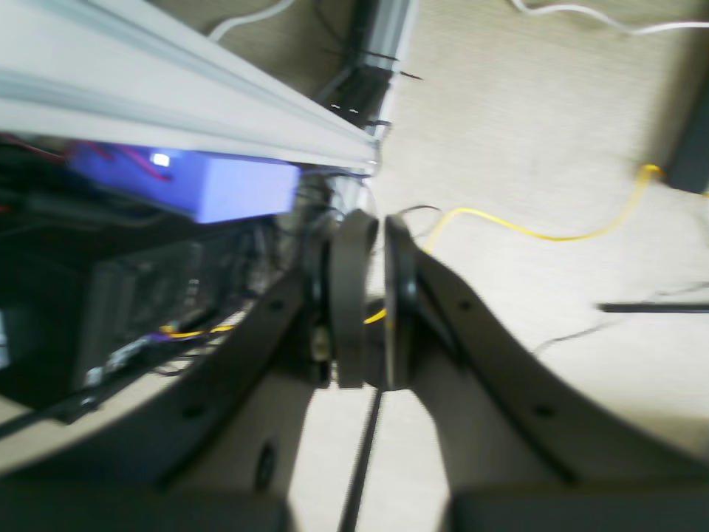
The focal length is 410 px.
**Point to a blue box.**
column 209, row 185

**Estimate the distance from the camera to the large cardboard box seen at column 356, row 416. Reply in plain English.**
This photo doesn't show any large cardboard box.

